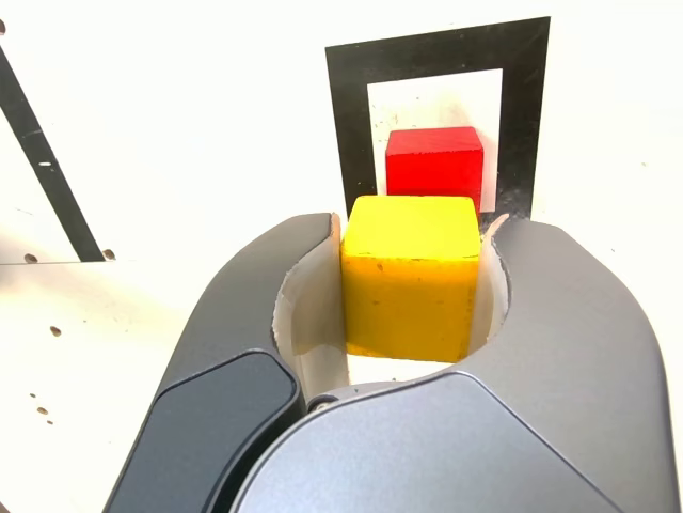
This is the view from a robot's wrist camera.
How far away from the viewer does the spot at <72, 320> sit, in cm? 31.6 cm.
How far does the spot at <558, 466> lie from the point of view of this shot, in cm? 5.0 cm.
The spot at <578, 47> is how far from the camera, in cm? 17.7 cm.
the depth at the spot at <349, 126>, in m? 0.210 m.
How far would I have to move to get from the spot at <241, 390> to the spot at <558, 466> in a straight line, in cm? 4.6 cm.
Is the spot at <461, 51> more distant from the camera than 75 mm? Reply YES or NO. YES.
